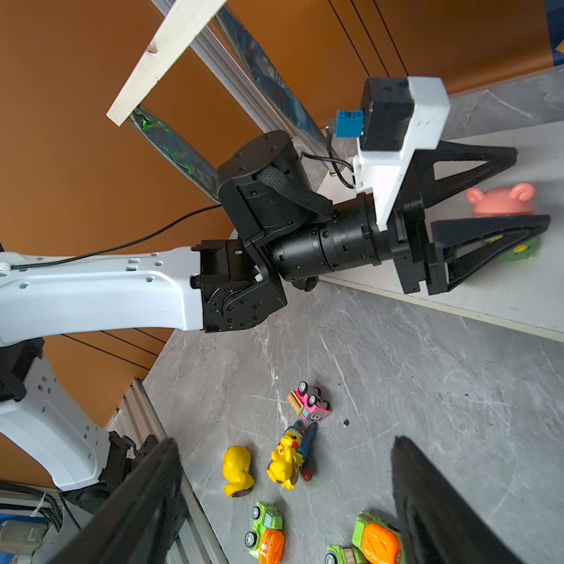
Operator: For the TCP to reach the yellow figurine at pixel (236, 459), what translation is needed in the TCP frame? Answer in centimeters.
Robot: left: 5.9 cm, down: 30.2 cm and forward: 20.5 cm
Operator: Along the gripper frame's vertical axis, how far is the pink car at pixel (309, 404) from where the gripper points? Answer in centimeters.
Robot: down: 21.7 cm
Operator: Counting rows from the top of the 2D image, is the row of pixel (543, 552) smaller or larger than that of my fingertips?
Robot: larger
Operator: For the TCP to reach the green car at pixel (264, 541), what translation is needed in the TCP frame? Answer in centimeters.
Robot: left: 1.8 cm, down: 30.1 cm and forward: 11.7 cm
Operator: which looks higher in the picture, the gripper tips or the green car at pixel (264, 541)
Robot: the gripper tips
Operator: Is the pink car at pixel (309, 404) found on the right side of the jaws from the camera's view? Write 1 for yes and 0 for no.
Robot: 1
